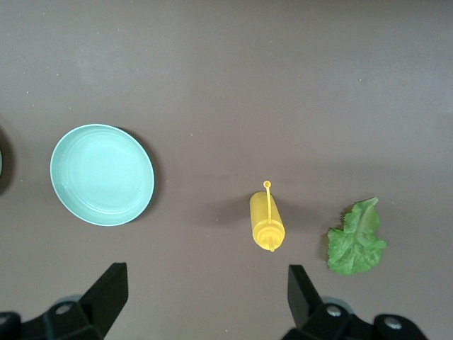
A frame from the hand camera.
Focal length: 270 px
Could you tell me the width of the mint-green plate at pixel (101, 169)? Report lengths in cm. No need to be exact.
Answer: 20 cm.
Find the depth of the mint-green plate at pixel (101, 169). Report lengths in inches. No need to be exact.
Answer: 21 in.
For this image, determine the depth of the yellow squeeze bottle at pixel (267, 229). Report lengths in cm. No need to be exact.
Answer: 39 cm.
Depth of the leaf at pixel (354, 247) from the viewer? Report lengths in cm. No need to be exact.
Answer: 54 cm.
